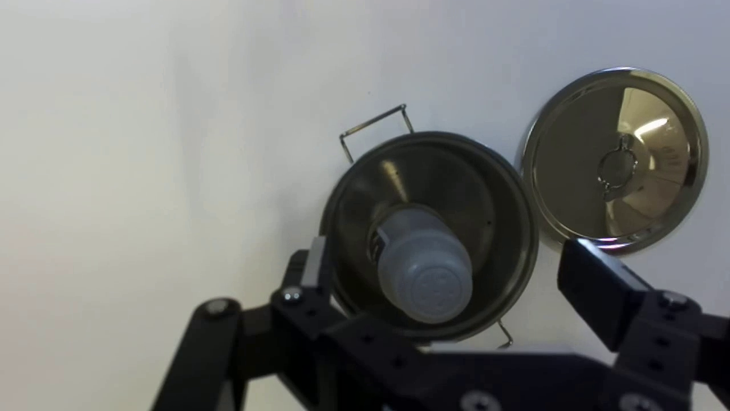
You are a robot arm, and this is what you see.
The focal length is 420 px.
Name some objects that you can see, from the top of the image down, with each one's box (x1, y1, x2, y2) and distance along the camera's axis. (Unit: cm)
1. metal pot lid: [522, 68, 708, 253]; 21.9 cm
2. gray plastic bottle: [369, 207, 472, 324]; 15.0 cm

